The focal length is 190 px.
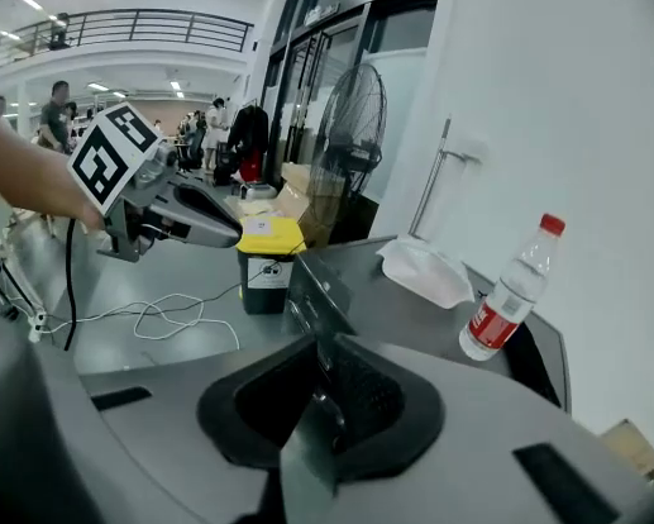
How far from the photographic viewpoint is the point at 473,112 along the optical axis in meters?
0.533

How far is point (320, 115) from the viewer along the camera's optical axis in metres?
1.764

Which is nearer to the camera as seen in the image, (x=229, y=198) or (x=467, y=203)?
(x=467, y=203)

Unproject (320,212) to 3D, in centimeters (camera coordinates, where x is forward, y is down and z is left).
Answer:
(142.0, -37.8, 4.8)

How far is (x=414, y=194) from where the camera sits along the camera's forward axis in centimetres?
83.8

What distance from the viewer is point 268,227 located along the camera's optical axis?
1059 mm

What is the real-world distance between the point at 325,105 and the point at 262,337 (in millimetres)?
2215

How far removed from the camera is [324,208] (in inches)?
55.78

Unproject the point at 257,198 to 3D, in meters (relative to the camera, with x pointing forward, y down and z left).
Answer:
(1.613, -0.568, 0.628)

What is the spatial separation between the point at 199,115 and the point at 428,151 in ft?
14.318

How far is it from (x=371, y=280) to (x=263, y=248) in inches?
27.85

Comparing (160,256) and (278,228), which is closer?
(278,228)

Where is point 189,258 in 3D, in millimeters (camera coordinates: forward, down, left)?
(1474, -10, 1201)

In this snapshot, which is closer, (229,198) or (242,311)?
(242,311)

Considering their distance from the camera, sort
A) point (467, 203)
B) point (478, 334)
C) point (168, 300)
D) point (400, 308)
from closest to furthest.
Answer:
point (478, 334), point (400, 308), point (467, 203), point (168, 300)

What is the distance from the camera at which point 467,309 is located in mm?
341

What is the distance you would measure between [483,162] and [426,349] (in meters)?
0.776

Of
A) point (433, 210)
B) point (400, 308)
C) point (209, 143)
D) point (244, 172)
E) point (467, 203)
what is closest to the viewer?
point (400, 308)

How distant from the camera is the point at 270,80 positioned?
2768mm

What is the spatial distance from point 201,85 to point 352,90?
5.177 m

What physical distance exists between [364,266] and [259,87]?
444.7 cm

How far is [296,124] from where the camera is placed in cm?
208.8

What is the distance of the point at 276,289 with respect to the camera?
1.119m
